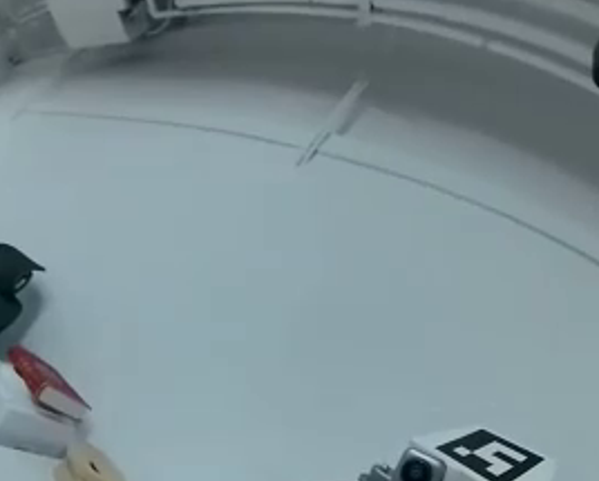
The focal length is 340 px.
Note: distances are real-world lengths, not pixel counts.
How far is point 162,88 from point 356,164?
1.436 meters

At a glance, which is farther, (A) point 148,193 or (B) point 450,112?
(B) point 450,112

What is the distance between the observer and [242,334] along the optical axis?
92.6cm

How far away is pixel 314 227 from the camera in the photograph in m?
1.184

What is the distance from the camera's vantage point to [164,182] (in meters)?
1.403

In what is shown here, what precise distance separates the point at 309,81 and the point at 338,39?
27.18 inches

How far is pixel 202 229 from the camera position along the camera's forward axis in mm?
1202

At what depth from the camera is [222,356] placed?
34.66 inches

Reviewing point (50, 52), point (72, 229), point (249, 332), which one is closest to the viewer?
point (249, 332)

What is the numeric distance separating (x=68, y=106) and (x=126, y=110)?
71.6 cm

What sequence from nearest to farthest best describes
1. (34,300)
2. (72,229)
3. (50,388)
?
(50,388), (34,300), (72,229)

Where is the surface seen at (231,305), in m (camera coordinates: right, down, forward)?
(-0.201, 0.192, 0.990)

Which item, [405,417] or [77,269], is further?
[77,269]

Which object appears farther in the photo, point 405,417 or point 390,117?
point 390,117

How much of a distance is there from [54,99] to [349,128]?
2.396 metres

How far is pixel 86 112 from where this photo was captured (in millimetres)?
2016

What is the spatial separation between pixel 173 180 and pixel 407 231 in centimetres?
94.7

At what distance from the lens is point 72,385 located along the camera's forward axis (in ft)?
2.663

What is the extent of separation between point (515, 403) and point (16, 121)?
138.21 inches

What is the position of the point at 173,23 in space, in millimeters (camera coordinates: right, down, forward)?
(-960, -1916, 2669)

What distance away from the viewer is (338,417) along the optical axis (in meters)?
0.773

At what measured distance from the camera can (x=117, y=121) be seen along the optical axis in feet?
6.047

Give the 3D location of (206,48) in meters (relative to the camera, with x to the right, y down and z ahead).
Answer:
(-0.618, -1.472, 2.434)
